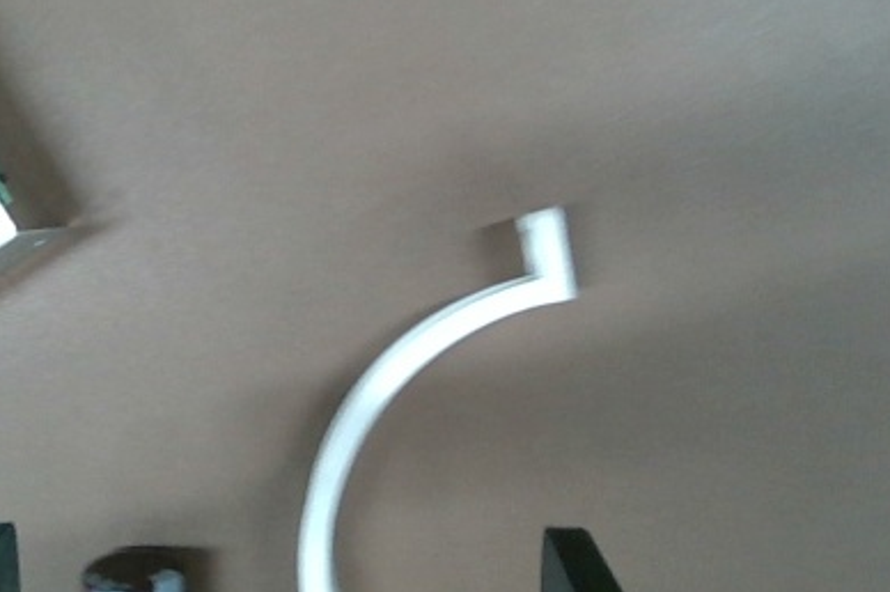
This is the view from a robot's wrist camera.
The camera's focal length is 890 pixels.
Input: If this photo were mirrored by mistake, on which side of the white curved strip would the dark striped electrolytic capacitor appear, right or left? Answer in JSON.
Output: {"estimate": "right"}
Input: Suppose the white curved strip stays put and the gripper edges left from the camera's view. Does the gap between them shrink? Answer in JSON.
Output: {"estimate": "no"}
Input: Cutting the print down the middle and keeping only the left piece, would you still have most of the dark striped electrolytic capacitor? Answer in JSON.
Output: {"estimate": "yes"}
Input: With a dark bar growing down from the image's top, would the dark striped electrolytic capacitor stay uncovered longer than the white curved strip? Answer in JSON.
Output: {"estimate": "yes"}
